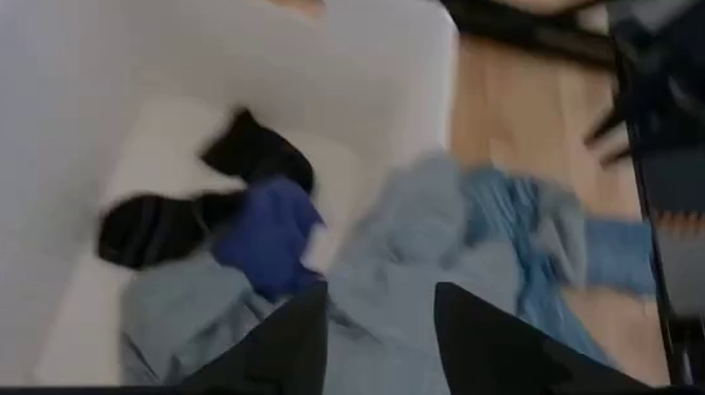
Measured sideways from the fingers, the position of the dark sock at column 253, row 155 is 12.2 cm left.
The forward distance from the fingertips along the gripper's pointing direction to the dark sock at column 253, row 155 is 37.9 cm.
